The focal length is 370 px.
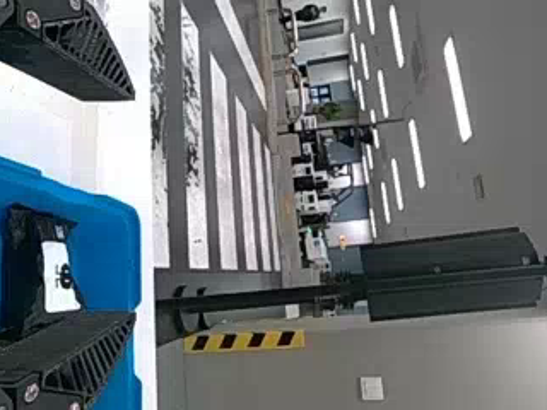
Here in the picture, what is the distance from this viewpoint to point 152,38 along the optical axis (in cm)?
252.2

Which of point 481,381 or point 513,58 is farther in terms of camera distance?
point 513,58

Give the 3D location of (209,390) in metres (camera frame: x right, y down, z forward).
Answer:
(-0.408, 1.181, 2.352)

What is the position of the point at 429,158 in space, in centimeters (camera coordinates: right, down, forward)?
(252.1, -76.0, 598.8)

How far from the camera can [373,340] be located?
88.06 inches

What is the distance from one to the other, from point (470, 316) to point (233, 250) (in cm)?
227.4

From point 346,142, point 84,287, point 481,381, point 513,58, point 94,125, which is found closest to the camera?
point 84,287

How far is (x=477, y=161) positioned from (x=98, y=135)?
4516 mm

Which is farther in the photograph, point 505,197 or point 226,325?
point 505,197

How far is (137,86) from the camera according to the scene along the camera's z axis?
0.664 metres

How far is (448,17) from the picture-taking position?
451.8 cm

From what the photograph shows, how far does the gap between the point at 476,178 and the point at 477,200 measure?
0.261 meters

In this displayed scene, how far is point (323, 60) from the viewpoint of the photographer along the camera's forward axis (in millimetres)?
8596

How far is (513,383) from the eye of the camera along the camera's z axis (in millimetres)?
2068

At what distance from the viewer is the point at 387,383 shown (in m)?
2.181

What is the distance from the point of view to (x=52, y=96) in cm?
44.7

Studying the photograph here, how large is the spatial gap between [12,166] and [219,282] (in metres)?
3.139

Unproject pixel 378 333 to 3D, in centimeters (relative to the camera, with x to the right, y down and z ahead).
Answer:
(63.3, 77.9, 223.9)

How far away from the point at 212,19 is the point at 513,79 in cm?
308.3

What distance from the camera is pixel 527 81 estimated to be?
10.103 feet

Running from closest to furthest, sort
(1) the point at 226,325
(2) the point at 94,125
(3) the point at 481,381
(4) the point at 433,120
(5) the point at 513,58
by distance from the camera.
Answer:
(2) the point at 94,125, (3) the point at 481,381, (1) the point at 226,325, (5) the point at 513,58, (4) the point at 433,120

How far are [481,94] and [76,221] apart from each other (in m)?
4.447
